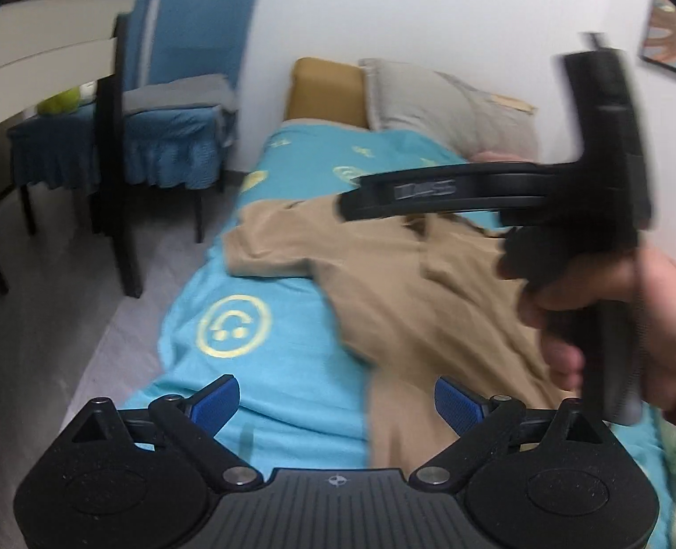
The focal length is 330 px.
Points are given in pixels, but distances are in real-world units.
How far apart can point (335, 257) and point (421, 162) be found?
0.544 m

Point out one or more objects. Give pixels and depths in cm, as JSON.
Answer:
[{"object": "turquoise bedspread", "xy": [264, 346], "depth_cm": 28.1}]

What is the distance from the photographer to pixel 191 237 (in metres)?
0.972

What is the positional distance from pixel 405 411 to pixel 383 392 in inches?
0.95

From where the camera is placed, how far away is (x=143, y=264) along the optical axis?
841 millimetres

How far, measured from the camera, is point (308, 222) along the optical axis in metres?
0.403

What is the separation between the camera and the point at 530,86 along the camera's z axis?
3.207 feet

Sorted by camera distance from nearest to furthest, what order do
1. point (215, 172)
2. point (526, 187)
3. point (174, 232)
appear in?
1. point (526, 187)
2. point (215, 172)
3. point (174, 232)

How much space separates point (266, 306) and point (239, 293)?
0.033 m

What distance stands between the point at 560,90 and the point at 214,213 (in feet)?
4.728

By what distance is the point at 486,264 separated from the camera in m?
0.409

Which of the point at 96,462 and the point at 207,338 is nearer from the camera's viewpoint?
the point at 96,462

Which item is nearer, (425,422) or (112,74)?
(425,422)

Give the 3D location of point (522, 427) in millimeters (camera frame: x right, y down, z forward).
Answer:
(54, 43, 78)

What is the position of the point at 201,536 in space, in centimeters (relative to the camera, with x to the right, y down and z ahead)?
(-2.3, 4.3, 3.8)

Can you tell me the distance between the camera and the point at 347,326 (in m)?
0.305

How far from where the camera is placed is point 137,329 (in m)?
0.685

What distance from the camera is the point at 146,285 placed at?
79.0cm
